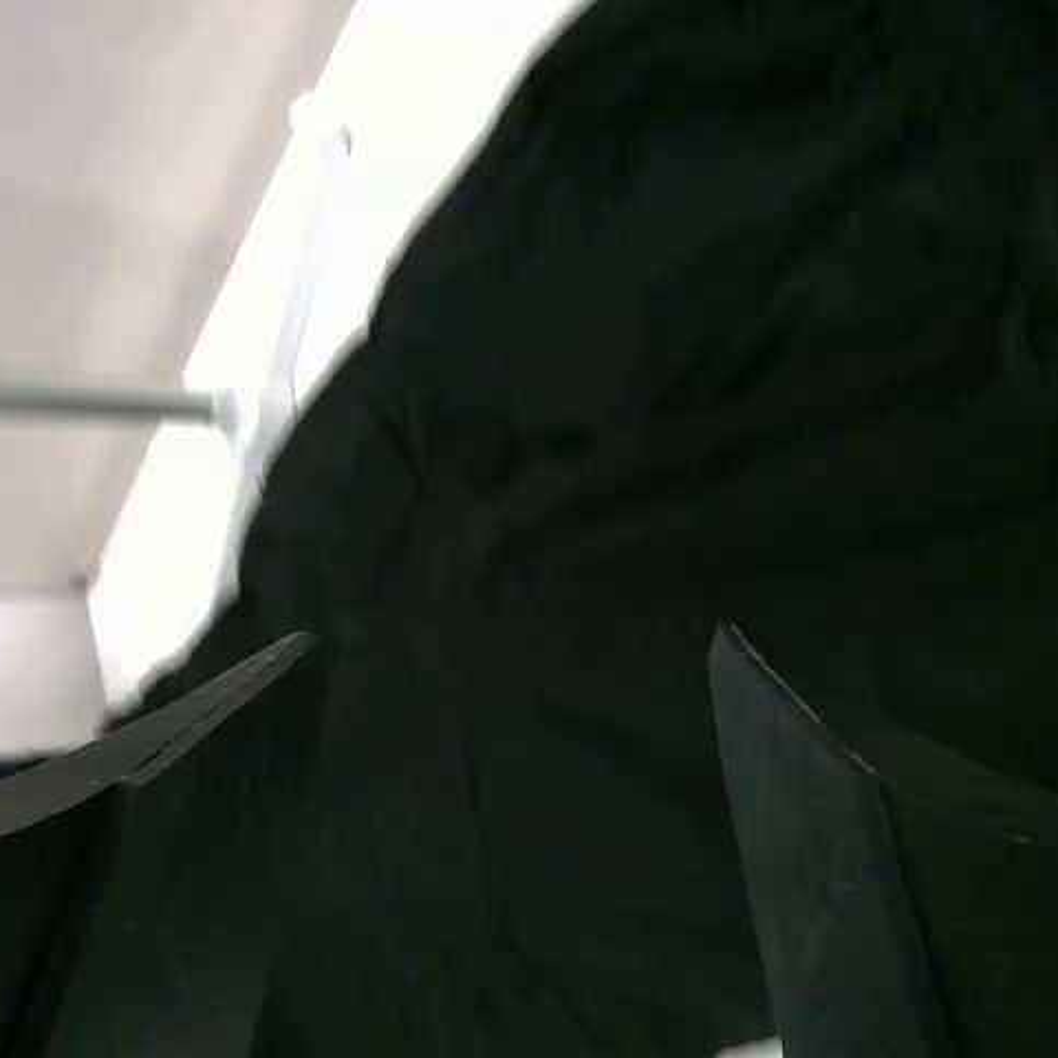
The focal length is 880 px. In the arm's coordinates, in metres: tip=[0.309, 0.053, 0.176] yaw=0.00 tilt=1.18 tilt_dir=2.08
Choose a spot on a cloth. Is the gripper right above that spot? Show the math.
Cloth: at (787, 331)
Going straight down, the gripper lands at: (900, 623)
Gap right in the image: about -0.020 m
Gap up in the image: about 0.081 m
Image right, in the arm's axes = (cos(yaw), sin(yaw)) = (cos(0.00), sin(0.00)) = (1.000, 0.000)
Image up, in the arm's axes = (-sin(yaw), cos(yaw)) = (0.000, 1.000)
Move = gap right * image right + gap up * image up = -0.020 * (1.000, 0.000) + 0.081 * (0.000, 1.000) = (-0.020, 0.081) m
New position = tip + move = (0.309, 0.053) + (-0.020, 0.081) = (0.289, 0.134) m
Distance to move = sqrt((-0.020)^2 + 0.081^2) = 0.083 m
Lined up (within 0.02 m)? 0.083 >= 0.02, so no
